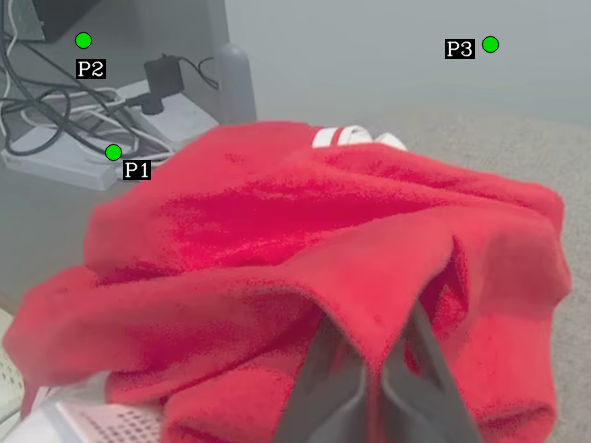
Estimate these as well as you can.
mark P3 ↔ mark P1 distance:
70 centimeters
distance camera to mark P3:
57 centimeters
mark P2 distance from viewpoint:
147 centimeters
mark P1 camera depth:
105 centimeters
